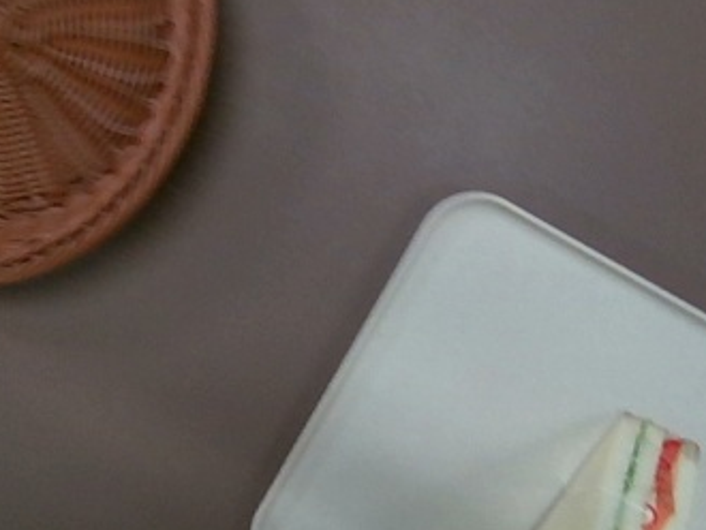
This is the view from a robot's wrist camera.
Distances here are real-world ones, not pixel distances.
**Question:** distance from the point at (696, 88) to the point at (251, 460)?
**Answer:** My estimate is 33.5 centimeters.

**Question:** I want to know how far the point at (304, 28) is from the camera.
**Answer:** About 48.7 centimeters from the camera.

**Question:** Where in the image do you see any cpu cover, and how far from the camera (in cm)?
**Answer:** No cpu cover in view, so I can't say.

